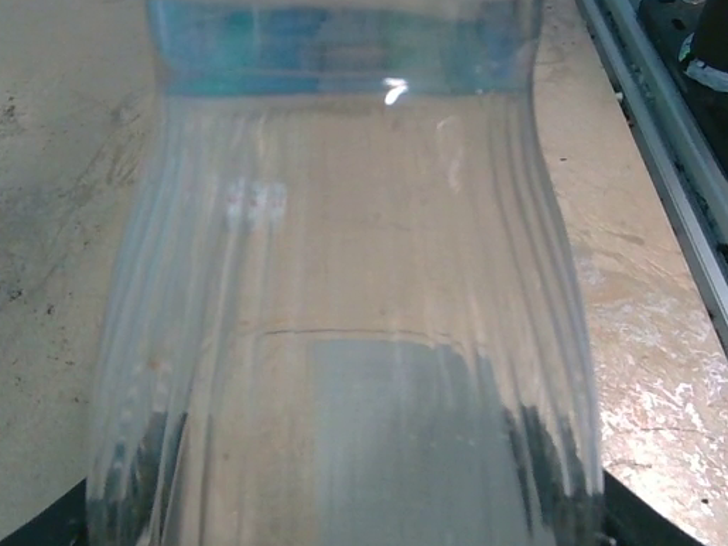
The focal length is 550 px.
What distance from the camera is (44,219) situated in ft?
1.036

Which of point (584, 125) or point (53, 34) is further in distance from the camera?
point (53, 34)

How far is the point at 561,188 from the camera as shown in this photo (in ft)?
0.971

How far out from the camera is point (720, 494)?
196 millimetres

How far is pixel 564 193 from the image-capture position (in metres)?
0.294

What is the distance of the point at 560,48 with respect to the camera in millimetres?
385

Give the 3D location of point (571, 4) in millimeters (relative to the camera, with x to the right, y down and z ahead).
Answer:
(162, -208, 424)

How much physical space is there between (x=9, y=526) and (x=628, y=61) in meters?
0.433

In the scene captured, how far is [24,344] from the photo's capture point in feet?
0.853

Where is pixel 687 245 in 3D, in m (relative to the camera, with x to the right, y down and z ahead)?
(0.156, -0.013, 0.270)

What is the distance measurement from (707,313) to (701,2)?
0.271m

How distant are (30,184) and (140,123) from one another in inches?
3.18

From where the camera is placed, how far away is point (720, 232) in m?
0.276

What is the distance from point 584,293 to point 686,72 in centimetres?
18.4

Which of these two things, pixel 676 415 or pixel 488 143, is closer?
pixel 676 415

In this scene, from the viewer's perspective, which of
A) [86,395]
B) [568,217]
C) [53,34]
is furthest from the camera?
[53,34]

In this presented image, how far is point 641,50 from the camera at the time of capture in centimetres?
37.4

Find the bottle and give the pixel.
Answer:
[341,333]
